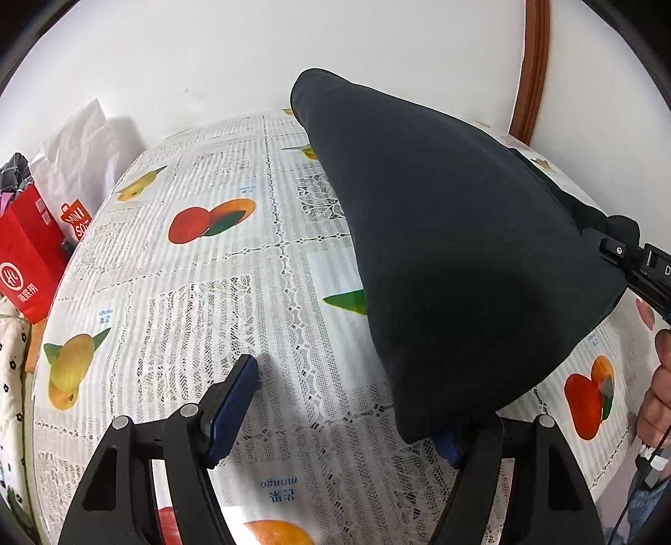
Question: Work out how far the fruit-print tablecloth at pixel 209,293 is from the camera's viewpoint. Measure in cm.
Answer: 15.1 cm

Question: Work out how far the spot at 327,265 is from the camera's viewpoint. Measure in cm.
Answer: 16.5 cm

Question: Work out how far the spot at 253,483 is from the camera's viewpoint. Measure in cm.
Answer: 8.7 cm

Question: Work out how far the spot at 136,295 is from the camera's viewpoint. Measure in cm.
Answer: 14.9 cm

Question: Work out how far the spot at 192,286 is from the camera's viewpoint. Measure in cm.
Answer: 15.4 cm

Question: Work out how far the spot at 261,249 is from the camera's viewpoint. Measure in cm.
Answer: 17.4 cm

